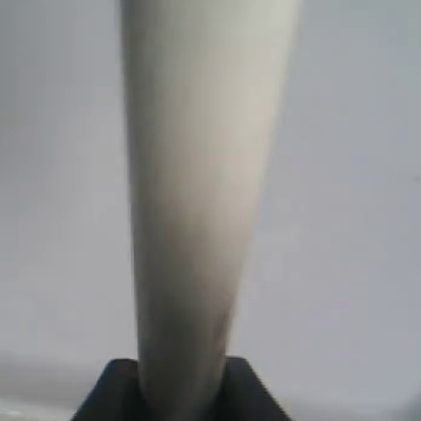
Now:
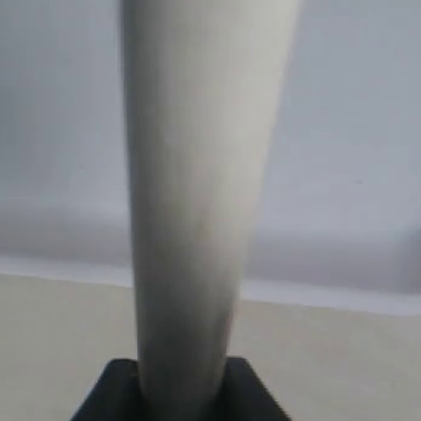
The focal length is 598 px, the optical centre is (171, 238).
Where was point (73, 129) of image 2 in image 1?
[121, 302]
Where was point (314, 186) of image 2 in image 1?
[323, 365]
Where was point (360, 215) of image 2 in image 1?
[359, 391]
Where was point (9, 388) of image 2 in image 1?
out of view
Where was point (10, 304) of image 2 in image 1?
out of view
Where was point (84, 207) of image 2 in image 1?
hidden
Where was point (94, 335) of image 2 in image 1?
out of view
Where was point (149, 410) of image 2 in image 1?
on the gripper
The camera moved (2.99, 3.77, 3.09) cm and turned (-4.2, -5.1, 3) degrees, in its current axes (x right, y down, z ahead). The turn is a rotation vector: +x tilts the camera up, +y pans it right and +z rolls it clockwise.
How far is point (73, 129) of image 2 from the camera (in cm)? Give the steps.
Match in image 1: (121, 302)
Lens distortion: small
Without the rotation = (121, 302) rotated by (4.2, 5.1, -3) degrees = (177, 259)
Disparity in y = 259 - 129 = 130 px
Pixels from centre = 259 - 238 = 21 px
Depth = (focal length * move down - pixels from centre * move ahead) / disparity = (598 * 3.77 - 21 * 3.09) / 130 = (2254.46 - 64.89) / 130 = 2189.57 / 130 = 16.8 cm
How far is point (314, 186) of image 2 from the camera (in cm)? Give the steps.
Match in image 1: (323, 365)
Lens distortion: small
Without the rotation = (323, 365) rotated by (4.2, 5.1, -3) degrees = (384, 313)
Disparity in y = 313 - 186 = 127 px
Pixels from centre = 313 - 238 = 75 px
Depth = (focal length * move down - pixels from centre * move ahead) / disparity = (598 * 3.77 - 75 * 3.09) / 127 = (2254.46 - 231.75) / 127 = 2022.71 / 127 = 15.9 cm
